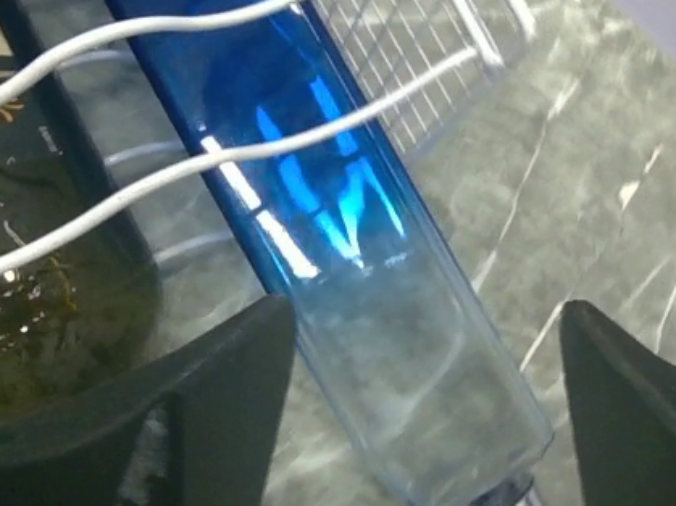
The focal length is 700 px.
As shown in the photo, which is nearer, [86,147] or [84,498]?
[84,498]

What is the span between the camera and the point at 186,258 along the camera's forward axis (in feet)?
0.950

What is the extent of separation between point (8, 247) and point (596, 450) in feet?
0.534

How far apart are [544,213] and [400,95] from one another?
0.156 metres

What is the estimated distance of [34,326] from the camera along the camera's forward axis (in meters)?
0.212

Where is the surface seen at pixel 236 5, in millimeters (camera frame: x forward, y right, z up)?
(230, -32, 80)

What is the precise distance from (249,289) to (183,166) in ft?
0.373

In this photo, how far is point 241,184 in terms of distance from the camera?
0.232 metres

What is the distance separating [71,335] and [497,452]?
14.0 centimetres

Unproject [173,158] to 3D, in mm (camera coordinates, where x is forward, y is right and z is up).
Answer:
(296, -65, 39)

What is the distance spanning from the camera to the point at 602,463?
106 millimetres

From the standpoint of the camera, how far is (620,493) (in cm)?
9.4

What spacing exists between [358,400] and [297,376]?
0.201ft

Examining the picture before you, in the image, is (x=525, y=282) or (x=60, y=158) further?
(x=525, y=282)

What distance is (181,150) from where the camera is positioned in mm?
297

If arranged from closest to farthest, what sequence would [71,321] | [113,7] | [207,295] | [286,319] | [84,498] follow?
[84,498]
[286,319]
[71,321]
[113,7]
[207,295]

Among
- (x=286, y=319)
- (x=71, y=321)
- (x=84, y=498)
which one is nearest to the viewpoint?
(x=84, y=498)

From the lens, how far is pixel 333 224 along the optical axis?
0.759 ft

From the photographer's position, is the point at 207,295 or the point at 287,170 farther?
the point at 207,295

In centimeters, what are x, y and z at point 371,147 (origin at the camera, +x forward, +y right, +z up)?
(23.1, 1.2, 3.5)

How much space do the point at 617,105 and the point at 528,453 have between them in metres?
0.207

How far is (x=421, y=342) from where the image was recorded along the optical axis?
9.13 inches

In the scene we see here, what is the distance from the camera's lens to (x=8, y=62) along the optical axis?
216mm
